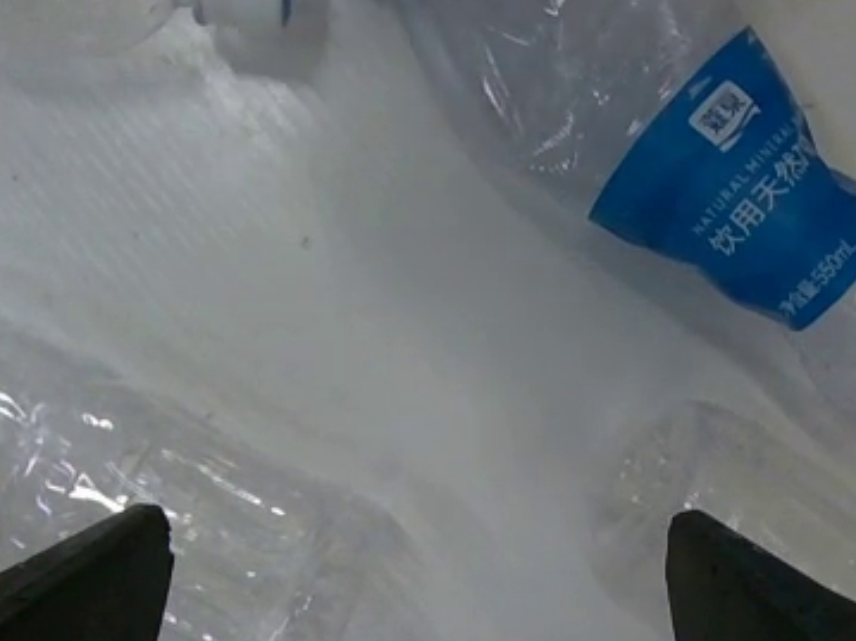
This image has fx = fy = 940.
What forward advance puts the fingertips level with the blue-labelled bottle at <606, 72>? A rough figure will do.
14 centimetres
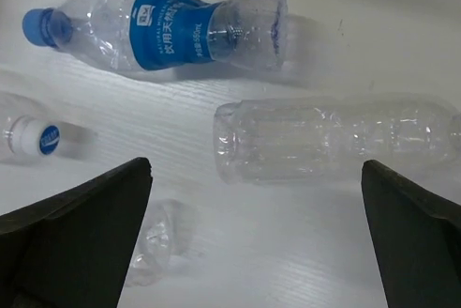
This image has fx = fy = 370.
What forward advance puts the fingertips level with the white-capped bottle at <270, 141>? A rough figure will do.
11 centimetres
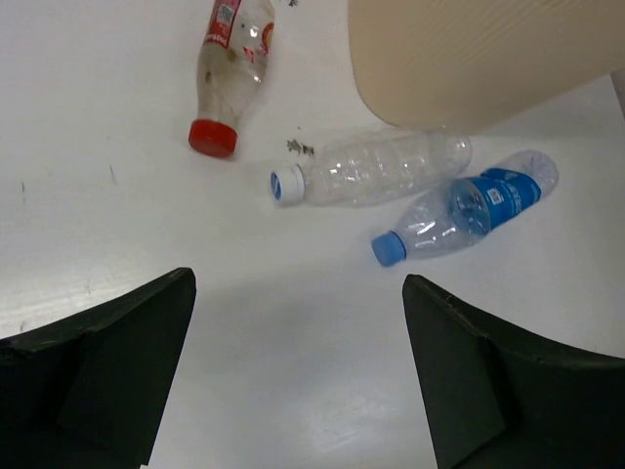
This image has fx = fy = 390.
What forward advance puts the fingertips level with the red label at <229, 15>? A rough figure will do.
28 centimetres
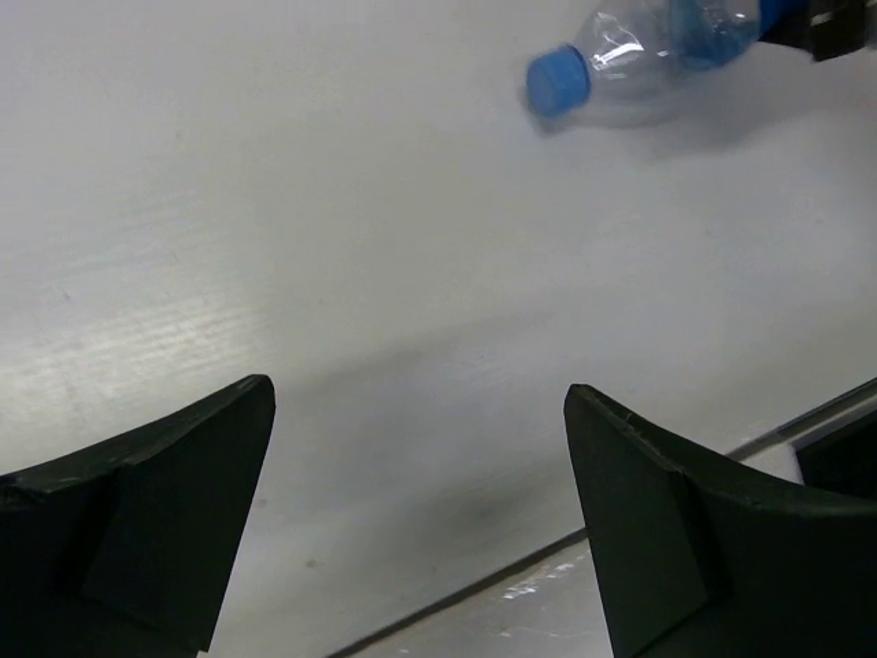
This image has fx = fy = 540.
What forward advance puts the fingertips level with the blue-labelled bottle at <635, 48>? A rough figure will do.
27 centimetres
